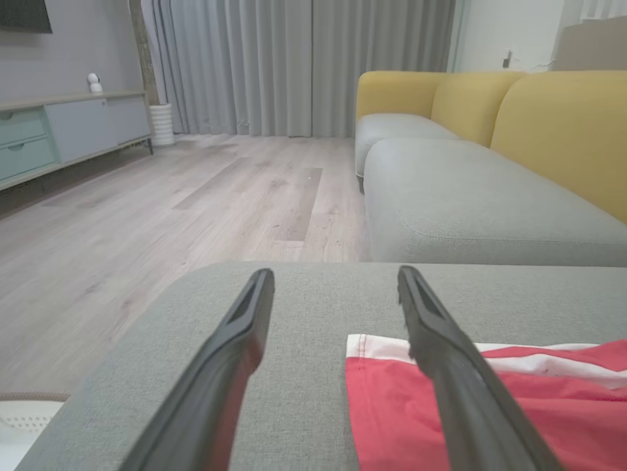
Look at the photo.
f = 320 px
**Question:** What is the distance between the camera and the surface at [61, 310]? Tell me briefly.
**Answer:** Maybe 37.9 inches.

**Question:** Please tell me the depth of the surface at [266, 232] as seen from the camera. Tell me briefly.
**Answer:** 56.4 inches or so.

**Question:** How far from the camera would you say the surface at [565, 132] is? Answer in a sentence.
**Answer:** The surface at [565, 132] sits about 39.2 inches away.

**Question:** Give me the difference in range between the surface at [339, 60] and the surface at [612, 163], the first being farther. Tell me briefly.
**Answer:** Looks like 104.2 inches.

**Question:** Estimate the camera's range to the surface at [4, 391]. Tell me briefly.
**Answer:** 27.5 inches.

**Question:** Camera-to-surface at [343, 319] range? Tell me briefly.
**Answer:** Looks like 14.1 inches.

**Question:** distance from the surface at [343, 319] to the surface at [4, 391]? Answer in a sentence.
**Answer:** They're about 33.0 inches apart.

